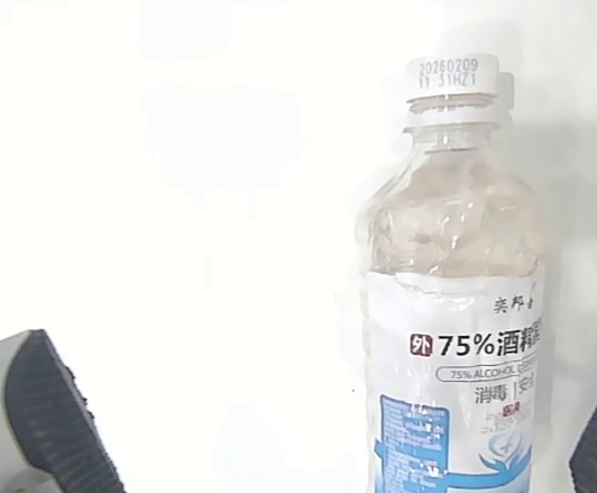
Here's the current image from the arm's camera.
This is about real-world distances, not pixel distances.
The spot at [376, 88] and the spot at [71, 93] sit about 139 mm from each other.
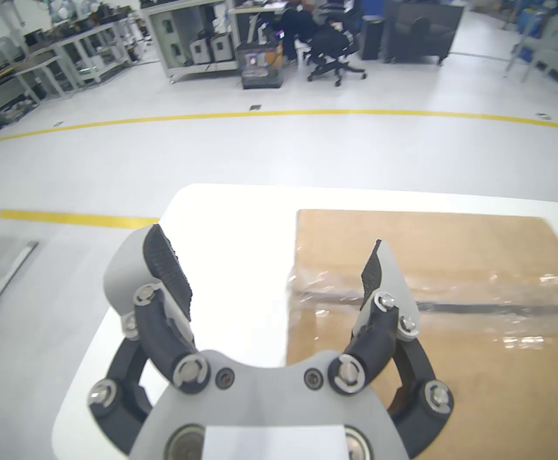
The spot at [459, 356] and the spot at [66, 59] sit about 5172 mm from each other.
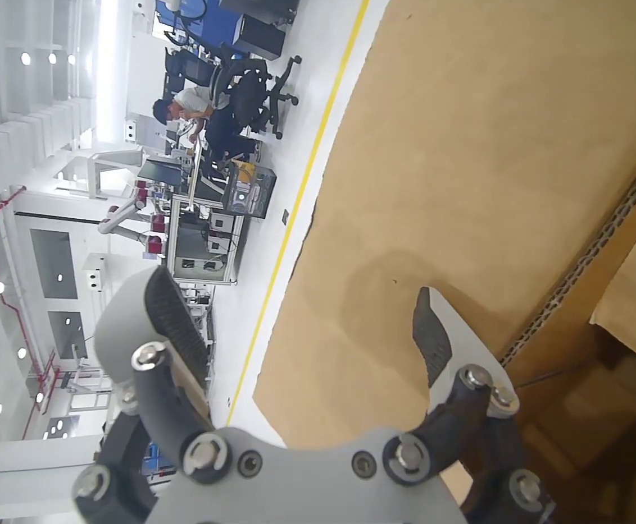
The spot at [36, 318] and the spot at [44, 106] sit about 4864 mm from each other.
